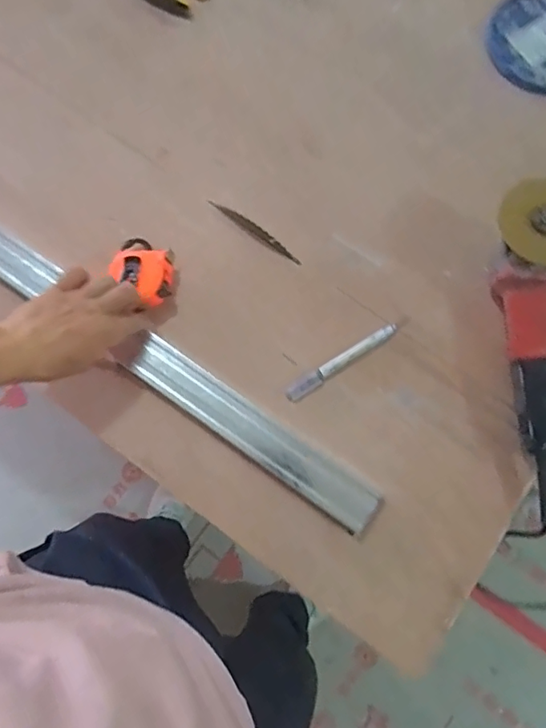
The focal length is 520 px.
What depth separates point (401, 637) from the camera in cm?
51.9

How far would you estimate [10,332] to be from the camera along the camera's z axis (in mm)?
476

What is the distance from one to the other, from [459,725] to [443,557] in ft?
2.89

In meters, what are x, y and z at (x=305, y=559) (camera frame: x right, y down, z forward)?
(0.033, 0.198, 0.546)

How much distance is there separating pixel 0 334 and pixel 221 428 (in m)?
0.24

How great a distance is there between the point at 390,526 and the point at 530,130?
1.663ft

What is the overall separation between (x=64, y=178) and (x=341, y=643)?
1.07 m

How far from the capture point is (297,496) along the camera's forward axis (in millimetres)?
565

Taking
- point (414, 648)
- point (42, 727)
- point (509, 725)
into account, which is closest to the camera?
point (42, 727)

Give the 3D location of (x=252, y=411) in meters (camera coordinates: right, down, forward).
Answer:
(-0.023, 0.051, 0.575)

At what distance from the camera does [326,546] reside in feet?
1.80

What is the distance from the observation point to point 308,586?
539 millimetres

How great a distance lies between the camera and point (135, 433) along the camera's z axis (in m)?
0.58

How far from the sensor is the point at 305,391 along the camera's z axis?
22.93 inches

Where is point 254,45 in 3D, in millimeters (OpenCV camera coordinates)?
(-24, -420, 666)

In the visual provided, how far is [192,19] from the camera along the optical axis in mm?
681

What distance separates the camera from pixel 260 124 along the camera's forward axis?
0.64 m

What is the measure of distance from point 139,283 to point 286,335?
19.4 centimetres

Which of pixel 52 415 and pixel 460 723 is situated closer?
pixel 460 723

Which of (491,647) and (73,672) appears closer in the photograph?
(73,672)

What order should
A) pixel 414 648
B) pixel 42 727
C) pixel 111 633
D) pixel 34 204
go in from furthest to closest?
pixel 34 204 > pixel 414 648 > pixel 111 633 > pixel 42 727

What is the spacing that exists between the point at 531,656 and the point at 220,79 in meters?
1.23

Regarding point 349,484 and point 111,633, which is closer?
point 111,633
